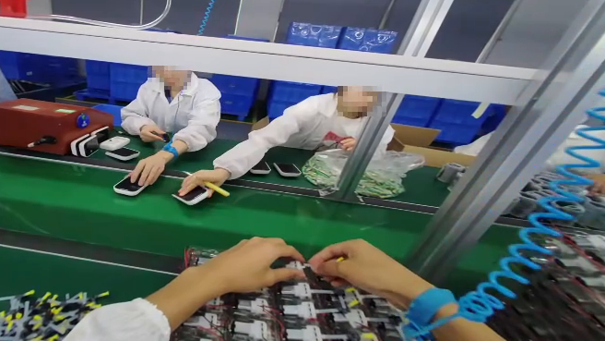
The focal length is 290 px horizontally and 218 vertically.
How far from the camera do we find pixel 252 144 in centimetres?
84.1

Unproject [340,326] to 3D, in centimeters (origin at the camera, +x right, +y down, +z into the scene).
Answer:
(3.5, 23.9, 42.3)

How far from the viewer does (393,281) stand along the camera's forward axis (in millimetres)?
369

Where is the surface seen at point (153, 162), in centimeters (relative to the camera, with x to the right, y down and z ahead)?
(-39.6, -1.9, 72.2)

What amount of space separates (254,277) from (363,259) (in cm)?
13.0

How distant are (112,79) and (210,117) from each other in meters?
3.23

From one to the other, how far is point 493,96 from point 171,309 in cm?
46.4

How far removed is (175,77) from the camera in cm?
88.7

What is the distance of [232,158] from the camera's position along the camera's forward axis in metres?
0.77

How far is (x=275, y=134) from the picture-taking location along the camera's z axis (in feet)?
3.00

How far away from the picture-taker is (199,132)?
91.1cm

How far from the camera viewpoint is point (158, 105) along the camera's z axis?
1026 mm

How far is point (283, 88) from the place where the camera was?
3621 millimetres

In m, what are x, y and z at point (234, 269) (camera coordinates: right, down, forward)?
(-0.081, 0.150, 0.362)

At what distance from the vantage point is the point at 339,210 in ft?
3.15
